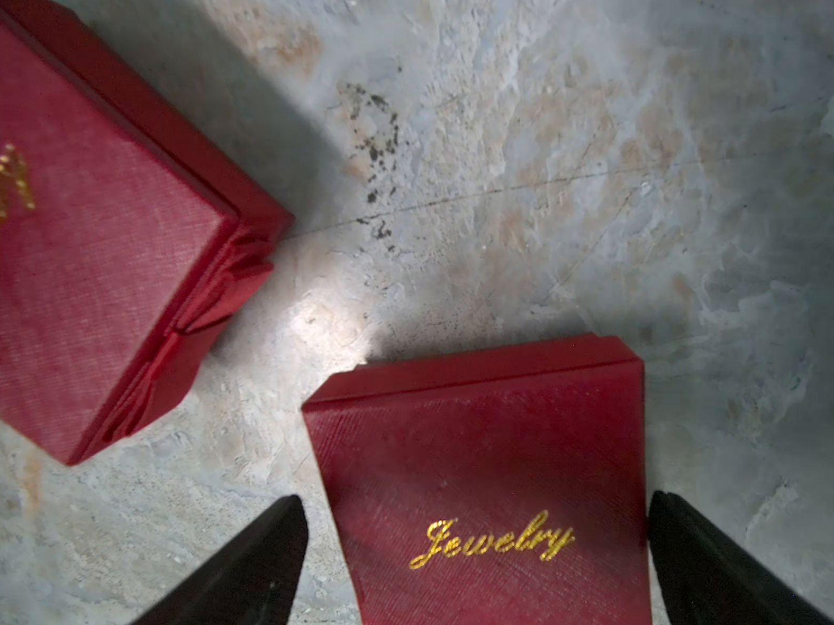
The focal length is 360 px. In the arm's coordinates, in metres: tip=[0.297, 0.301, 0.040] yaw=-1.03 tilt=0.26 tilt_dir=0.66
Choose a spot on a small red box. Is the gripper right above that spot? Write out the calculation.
Small red box: at (479, 455)
Going straight down, the gripper lands at: (471, 517)
Error right in the image ≈ 0.002 m
Error up in the image ≈ 0.019 m
Image right, in the arm's axes = (cos(yaw), sin(yaw)) = (cos(-1.03), sin(-1.03)) = (0.515, -0.857)
Image up, in the arm's axes = (-sin(yaw), cos(yaw)) = (0.857, 0.515)
Move = error right · image right + error up · image up = 0.002 · (0.515, -0.857) + 0.019 · (0.857, 0.515) = (0.017, 0.008) m
Goal = tip + move = (0.297, 0.301) + (0.017, 0.008) = (0.314, 0.309) m
Distance to move = √(0.017² + 0.008²) = 0.019 m
Lined up (within 0.02 m)? 0.019 < 0.02, so yes
